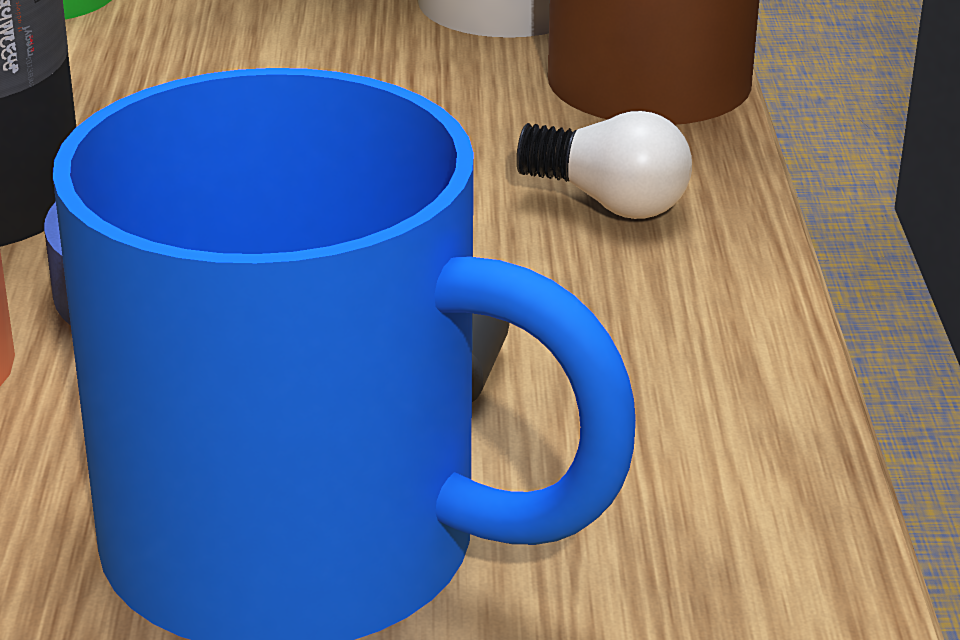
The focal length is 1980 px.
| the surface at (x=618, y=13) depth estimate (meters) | 0.542 |
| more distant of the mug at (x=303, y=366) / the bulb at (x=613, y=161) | bulb |
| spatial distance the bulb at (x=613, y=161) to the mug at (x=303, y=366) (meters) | 0.177 |
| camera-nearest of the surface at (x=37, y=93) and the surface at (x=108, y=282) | surface at (x=108, y=282) |
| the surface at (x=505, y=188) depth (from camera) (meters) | 0.525 |
